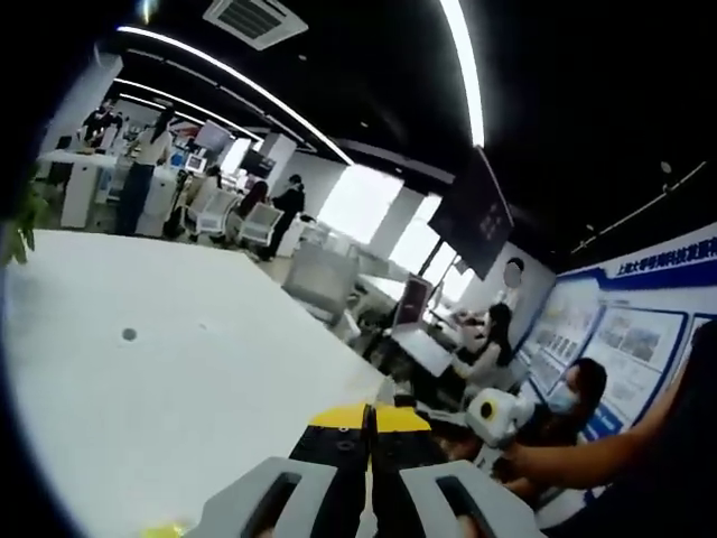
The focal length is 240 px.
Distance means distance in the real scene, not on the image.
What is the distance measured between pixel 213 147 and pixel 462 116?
306.5 centimetres

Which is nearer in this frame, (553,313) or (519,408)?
(519,408)

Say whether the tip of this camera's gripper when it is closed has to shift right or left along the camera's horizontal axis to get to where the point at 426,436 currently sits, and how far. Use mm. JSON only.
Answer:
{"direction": "right", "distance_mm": 23}

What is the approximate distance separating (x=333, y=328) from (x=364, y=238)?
360.9 centimetres

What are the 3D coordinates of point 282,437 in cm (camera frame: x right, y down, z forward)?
(-16.6, 27.1, 36.3)

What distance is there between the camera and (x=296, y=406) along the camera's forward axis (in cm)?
46.1

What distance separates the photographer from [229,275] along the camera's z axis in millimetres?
806

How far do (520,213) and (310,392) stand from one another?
3954 mm

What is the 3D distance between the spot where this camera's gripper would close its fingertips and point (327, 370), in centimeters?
56.7

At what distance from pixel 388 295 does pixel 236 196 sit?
1951mm

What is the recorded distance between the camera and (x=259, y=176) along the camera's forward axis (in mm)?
2891

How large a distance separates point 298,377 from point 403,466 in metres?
0.556

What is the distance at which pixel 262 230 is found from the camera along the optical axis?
273.1 centimetres

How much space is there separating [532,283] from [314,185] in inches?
207.82

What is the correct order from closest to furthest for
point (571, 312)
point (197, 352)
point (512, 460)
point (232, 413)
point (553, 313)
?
point (512, 460)
point (232, 413)
point (197, 352)
point (571, 312)
point (553, 313)

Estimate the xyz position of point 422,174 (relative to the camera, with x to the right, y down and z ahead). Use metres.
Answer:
(0.913, -2.094, 3.748)

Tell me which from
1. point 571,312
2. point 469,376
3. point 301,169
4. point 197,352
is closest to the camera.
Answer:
point 197,352

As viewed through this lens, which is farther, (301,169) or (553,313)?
(301,169)

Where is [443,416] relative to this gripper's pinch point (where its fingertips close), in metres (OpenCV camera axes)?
(0.108, 0.130, 0.180)

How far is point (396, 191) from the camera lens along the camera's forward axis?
15.343ft

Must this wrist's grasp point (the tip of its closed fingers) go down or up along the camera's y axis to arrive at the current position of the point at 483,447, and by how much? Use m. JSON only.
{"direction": "down", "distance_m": 0.158}

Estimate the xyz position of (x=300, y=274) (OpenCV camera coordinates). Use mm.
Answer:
(-470, -126, 1536)

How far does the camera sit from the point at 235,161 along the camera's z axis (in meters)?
4.945

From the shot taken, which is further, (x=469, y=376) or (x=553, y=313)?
(x=553, y=313)

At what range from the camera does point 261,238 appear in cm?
277.8

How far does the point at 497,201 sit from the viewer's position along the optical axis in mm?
826

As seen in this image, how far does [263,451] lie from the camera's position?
1.025 ft
